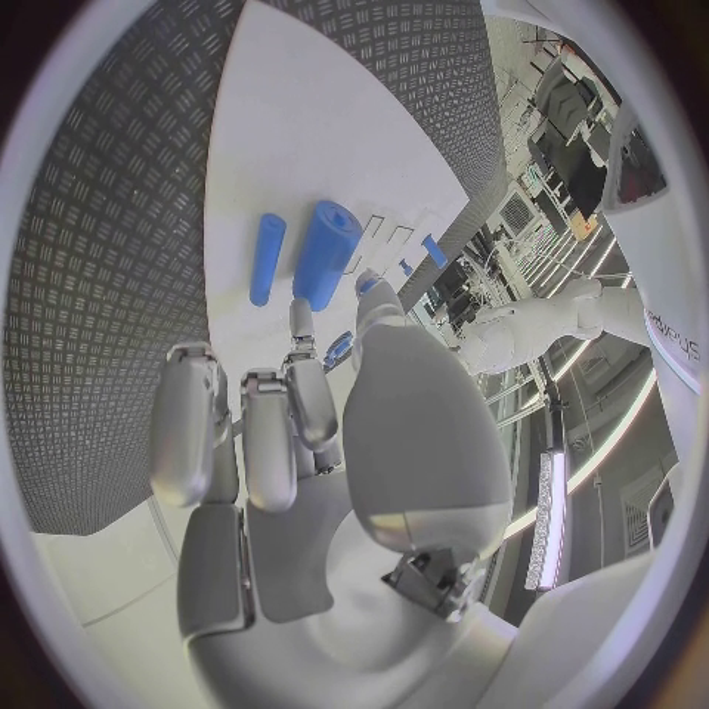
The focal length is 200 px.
Input: Find the distance between the point at [341, 315] and the camera.
Options: 179 mm | 475 mm | 110 mm | 292 mm
Output: 292 mm
Input: Find the distance between the point at [244, 288] and the camera.
Options: 75 mm | 122 mm | 200 mm | 326 mm
Output: 122 mm
Input: Find the distance between the point at [396, 177] and the camera.
Options: 135 mm | 207 mm | 58 mm | 88 mm
Output: 135 mm
Input: Find the distance between the point at [454, 288] and the camera.
Options: 799 mm | 1620 mm | 394 mm
Output: 1620 mm
